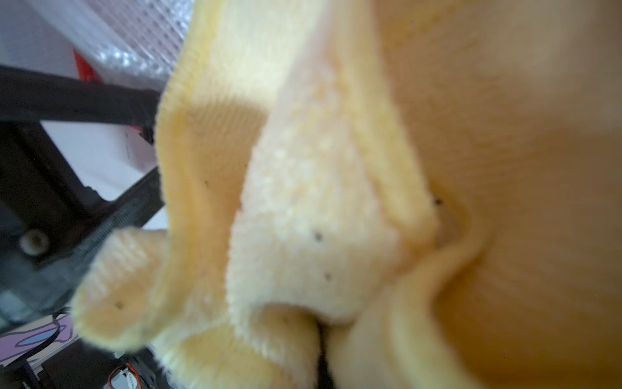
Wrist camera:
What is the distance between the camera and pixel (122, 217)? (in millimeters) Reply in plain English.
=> Looking through the camera, pixel (122, 217) is about 79 mm away.
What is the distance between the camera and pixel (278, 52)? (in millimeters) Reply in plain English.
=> Looking through the camera, pixel (278, 52) is about 61 mm away.
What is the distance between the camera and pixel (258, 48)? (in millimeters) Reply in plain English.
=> Looking through the camera, pixel (258, 48) is about 62 mm away.
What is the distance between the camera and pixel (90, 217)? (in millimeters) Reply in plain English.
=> Looking through the camera, pixel (90, 217) is about 85 mm away.
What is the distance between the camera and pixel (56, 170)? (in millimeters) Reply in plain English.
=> Looking through the camera, pixel (56, 170) is about 81 mm away.
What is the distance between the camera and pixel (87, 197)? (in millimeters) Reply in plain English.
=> Looking through the camera, pixel (87, 197) is about 88 mm away.
